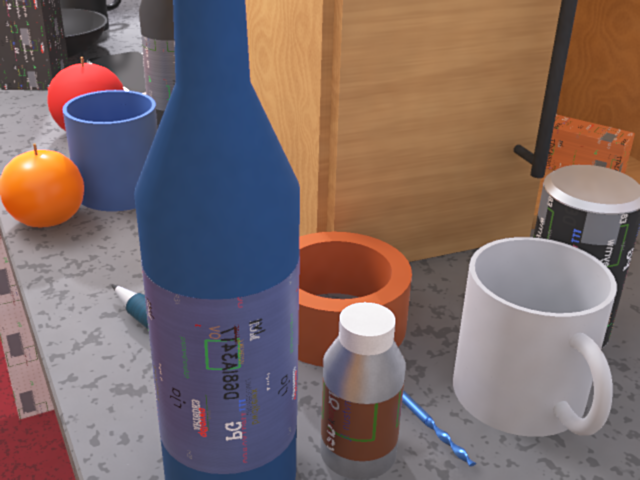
which farther pixel (156, 190) vs the bottle @ (362, 394) = the bottle @ (362, 394)
the mug @ (533, 349) z-depth = 46.0 cm
farther from camera (pixel (294, 236) vs pixel (630, 30)) = pixel (630, 30)
pixel (89, 317) camera distance = 58.7 cm
pixel (166, 86) distance from viewpoint = 81.8 cm
front-most of pixel (112, 285), pixel (607, 300) = pixel (607, 300)
